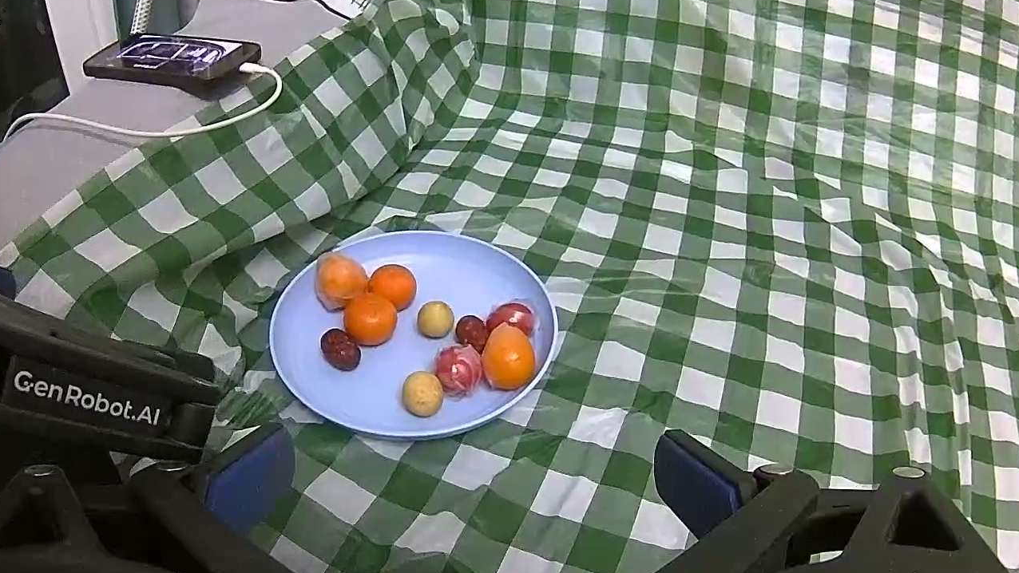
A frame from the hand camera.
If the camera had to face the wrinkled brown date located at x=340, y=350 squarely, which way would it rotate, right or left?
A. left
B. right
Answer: A
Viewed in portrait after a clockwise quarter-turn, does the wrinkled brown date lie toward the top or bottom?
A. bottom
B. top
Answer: B
